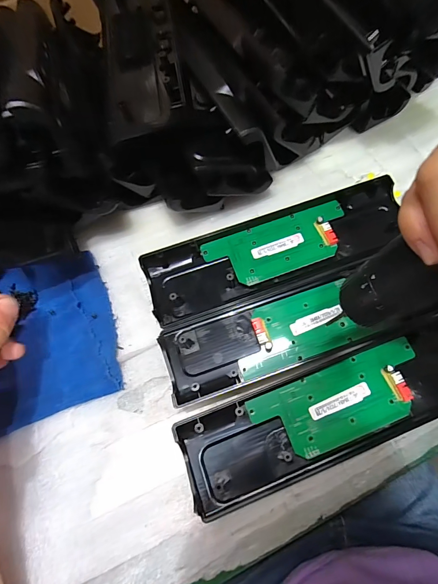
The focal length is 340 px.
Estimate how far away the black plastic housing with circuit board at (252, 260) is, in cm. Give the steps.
Edges: (150, 294), (396, 213)
Physical span ≈ 23.6 cm
Span in the image = √((396 - 150)² + (294 - 213)²) = 259 px
Distance = focal length × physical span / span in the image = 340 × 23.6 / 259 = 31.0 cm
